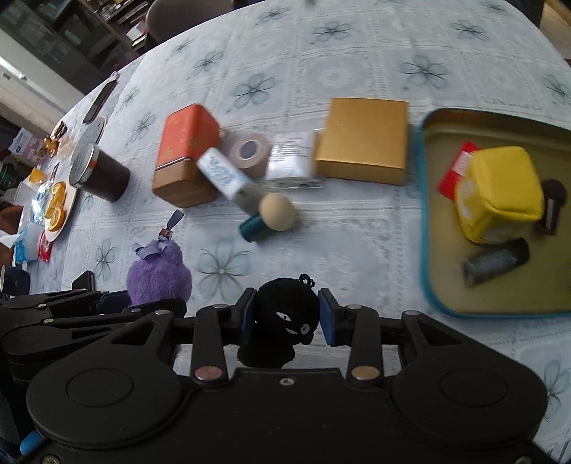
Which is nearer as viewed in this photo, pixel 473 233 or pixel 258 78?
pixel 473 233

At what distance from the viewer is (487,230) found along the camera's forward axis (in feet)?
0.58

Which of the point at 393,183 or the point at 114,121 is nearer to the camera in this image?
the point at 393,183

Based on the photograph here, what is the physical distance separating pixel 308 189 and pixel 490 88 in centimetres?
29.7

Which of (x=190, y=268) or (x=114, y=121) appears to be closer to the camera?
(x=190, y=268)

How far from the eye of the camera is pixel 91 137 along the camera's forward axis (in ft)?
1.78

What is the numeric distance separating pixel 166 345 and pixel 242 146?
10.73 inches

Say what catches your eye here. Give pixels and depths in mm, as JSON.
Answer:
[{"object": "gold box", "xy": [363, 139], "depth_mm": 243}, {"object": "orange tin box", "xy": [186, 153], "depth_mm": 282}, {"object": "soft yellow cube", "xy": [499, 192], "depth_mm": 151}, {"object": "blue-rimmed tin tray", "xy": [425, 221], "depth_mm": 206}, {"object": "tape roll", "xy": [249, 151], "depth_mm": 301}, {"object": "white packet", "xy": [291, 160], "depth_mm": 273}]

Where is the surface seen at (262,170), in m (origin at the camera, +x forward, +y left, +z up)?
(0.302, 0.029, 0.072)

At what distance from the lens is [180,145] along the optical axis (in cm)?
28.8

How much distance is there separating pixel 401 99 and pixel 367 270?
216mm

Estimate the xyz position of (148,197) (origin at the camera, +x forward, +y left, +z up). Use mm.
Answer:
(377, 217, 56)

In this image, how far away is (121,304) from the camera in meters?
0.18

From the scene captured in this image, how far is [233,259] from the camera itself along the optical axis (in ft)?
0.97

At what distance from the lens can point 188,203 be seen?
324mm

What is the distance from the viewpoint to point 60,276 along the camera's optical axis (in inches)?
17.17

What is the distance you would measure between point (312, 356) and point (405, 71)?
14.54 inches

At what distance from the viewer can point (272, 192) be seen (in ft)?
0.99
